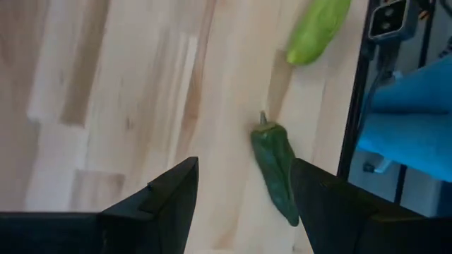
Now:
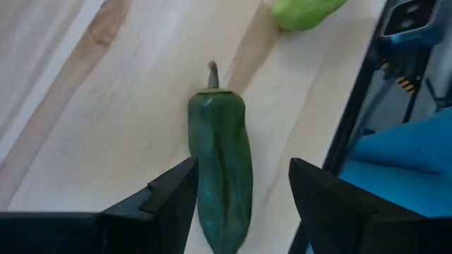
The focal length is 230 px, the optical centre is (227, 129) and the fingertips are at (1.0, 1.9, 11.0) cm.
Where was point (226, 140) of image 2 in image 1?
[280, 154]
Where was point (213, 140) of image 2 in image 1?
[273, 156]
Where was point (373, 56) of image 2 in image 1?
[365, 52]
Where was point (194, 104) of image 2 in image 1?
[255, 137]
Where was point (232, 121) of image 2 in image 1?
[281, 143]
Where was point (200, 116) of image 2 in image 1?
[264, 144]
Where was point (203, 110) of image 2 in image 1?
[262, 141]
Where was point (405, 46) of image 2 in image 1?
[388, 42]
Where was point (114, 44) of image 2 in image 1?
[200, 115]
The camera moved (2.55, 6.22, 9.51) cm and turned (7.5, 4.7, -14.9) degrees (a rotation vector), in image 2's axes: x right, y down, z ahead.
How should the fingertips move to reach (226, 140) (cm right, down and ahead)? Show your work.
Same point in image 1: (280, 154)
Lens distortion: small
Without the rotation = (280, 154) rotated by (-7.5, -4.7, 14.9) degrees = (250, 195)
Parallax in y = 195 - 140 = 55 px
Pixels from centre = 195 - 129 = 66 px
Depth = (focal length * move down - pixels from centre * move ahead) / parallax = (230 * 6.22 - 66 * 9.51) / 55 = (1430.6 - 627.66) / 55 = 802.94 / 55 = 14.6 cm
Right of the camera = (x - centre x) * depth / focal length = (226 - 227) * 14.6 / 230 = -0.1 cm
Down from the camera = (y - centre y) * depth / focal length = (140 - 129) * 14.6 / 230 = 0.7 cm
Offset = (right, down, depth) - fingertips = (-0.1, 0.7, 14.6) - (1.0, 1.9, 11.0) = (-1.1, -1.2, 3.6) cm
Between the fingers? no
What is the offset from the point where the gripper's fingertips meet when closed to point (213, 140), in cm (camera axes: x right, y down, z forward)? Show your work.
Same point in image 1: (273, 156)
Lens distortion: small
Without the rotation = (273, 156) rotated by (-7.5, -4.7, 14.9) degrees = (242, 195)
Parallax in y = 195 - 140 = 55 px
Pixels from centre = 195 - 129 = 66 px
Depth = (focal length * move down - pixels from centre * move ahead) / parallax = (230 * 6.22 - 66 * 9.51) / 55 = (1430.6 - 627.66) / 55 = 802.94 / 55 = 14.6 cm
Right of the camera = (x - centre x) * depth / focal length = (213 - 227) * 14.6 / 230 = -0.9 cm
Down from the camera = (y - centre y) * depth / focal length = (140 - 129) * 14.6 / 230 = 0.7 cm
Offset = (right, down, depth) - fingertips = (-0.9, 0.7, 14.6) - (1.0, 1.9, 11.0) = (-1.9, -1.2, 3.6) cm
Between the fingers? no
